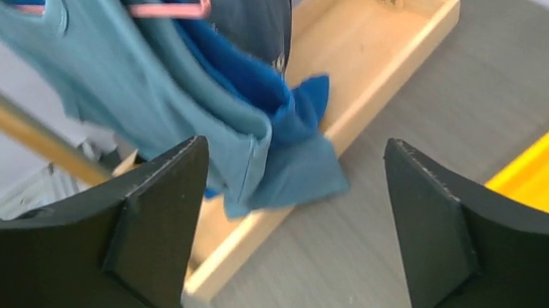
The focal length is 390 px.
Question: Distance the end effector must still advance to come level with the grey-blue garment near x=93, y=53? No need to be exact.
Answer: ~14 centimetres

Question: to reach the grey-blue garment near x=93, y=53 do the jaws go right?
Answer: No

